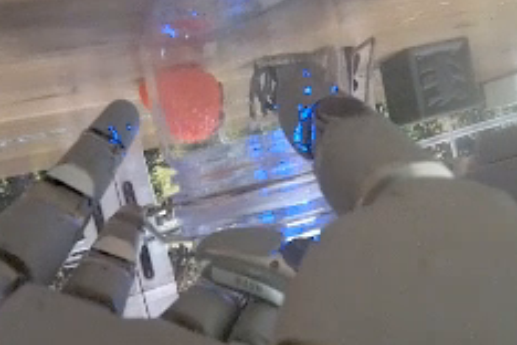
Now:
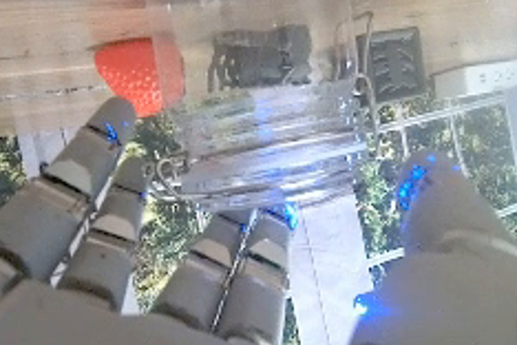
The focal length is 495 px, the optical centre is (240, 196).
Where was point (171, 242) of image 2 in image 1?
hidden
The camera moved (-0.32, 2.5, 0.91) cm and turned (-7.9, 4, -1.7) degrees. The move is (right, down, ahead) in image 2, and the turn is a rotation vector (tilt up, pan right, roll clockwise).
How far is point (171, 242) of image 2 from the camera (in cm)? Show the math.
Same point in image 1: hidden, so can't triangulate
Depth by eye ≈ 69.8 cm
